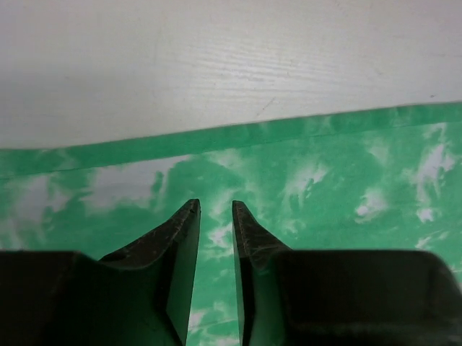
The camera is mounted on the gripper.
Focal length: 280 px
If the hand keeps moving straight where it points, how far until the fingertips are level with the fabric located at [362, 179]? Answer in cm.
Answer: About 6.8 centimetres, forward only.
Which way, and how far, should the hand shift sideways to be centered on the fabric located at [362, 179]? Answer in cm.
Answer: Approximately 12.1 centimetres to the right.
